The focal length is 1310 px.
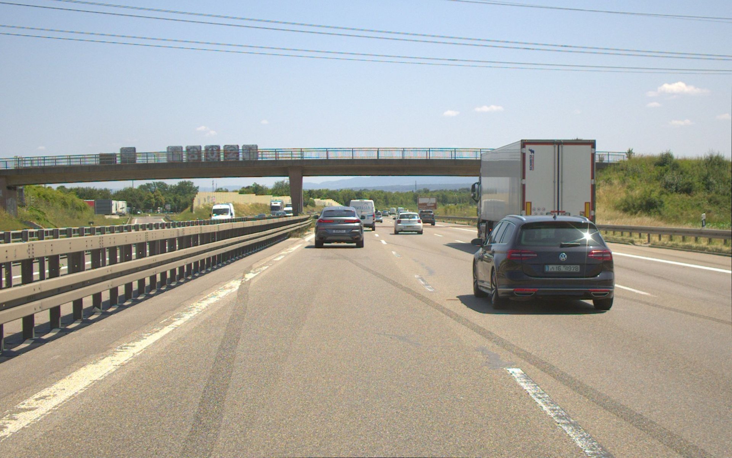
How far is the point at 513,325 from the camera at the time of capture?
17.1 meters

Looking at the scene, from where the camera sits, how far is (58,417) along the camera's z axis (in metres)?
9.41

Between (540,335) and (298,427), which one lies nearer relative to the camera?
(298,427)

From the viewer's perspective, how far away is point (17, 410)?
9.65 m

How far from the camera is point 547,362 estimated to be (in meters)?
12.9

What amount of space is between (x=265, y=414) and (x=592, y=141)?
3569 centimetres

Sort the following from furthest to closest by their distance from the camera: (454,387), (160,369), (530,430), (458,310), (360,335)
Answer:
1. (458,310)
2. (360,335)
3. (160,369)
4. (454,387)
5. (530,430)

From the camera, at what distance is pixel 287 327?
16.5m

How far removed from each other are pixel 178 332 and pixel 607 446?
8430 mm

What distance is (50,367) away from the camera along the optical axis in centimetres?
1223

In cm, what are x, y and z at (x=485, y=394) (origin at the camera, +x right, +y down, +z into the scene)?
(100, 138, 1072)

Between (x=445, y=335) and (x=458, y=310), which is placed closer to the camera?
(x=445, y=335)

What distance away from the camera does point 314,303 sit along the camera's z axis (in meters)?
20.5

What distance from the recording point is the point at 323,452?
820 centimetres

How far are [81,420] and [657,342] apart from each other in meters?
7.70

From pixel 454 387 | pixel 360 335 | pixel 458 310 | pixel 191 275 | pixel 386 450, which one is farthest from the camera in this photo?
pixel 191 275

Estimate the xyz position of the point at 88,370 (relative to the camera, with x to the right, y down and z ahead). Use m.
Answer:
(-2.55, 1.34, 12.08)

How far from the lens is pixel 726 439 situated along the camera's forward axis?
28.4 ft

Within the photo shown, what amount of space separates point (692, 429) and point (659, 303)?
12.0 metres

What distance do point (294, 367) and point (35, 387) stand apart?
8.31 feet

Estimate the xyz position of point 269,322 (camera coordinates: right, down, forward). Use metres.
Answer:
(-1.23, 1.28, 17.08)

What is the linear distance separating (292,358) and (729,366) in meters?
4.29
